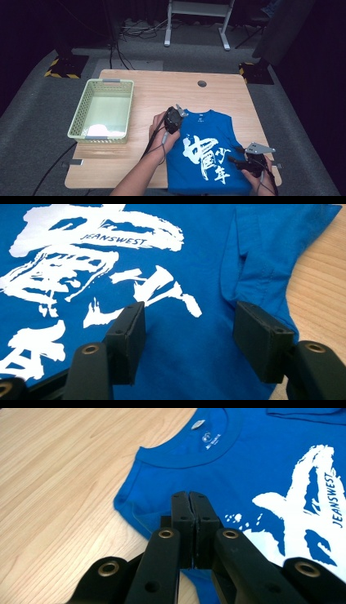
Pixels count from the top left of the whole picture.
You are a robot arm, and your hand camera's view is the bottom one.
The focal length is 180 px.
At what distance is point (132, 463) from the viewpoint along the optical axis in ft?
0.707

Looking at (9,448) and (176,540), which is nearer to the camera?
(176,540)

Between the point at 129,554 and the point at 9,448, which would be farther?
the point at 9,448

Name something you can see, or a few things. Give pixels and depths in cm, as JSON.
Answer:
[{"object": "small label", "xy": [198, 424], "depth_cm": 22.0}, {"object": "collar", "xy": [183, 453], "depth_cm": 20.7}]

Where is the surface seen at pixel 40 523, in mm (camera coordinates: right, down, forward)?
(-151, 20, 201)

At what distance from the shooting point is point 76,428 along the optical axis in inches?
9.89

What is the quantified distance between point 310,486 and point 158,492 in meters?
0.153

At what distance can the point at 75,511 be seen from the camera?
0.200 meters

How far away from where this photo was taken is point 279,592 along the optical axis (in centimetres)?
4.8

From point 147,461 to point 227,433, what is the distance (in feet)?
0.332

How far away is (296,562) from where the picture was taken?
61 millimetres

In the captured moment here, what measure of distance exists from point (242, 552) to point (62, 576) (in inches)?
7.17

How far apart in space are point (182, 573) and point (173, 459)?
12.4 cm

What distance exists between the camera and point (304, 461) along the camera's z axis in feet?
0.605

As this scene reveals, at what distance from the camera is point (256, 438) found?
20.3 centimetres

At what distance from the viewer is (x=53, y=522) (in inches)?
7.83

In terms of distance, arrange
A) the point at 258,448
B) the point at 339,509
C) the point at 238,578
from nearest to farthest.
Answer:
the point at 238,578, the point at 339,509, the point at 258,448

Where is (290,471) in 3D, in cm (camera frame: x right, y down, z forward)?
(12.1, -3.6, 18.2)
